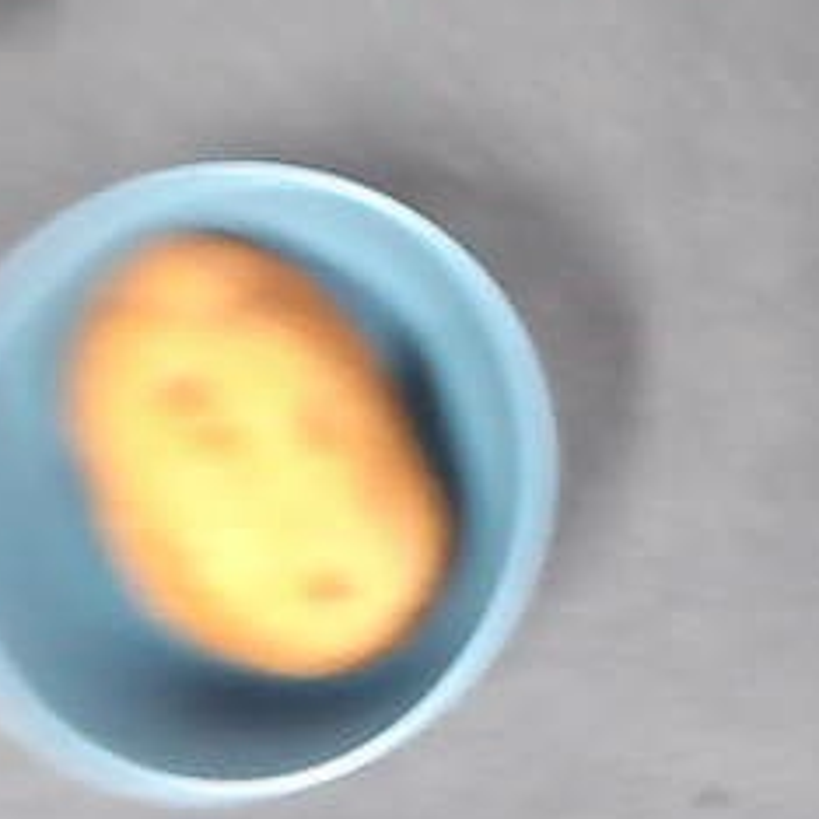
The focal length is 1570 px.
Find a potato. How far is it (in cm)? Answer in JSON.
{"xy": [257, 453], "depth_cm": 29.6}
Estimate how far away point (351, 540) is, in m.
0.300
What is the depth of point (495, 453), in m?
0.313
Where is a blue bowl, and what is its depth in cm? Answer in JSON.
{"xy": [5, 551], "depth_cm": 32.4}
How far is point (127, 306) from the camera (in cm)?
30.9
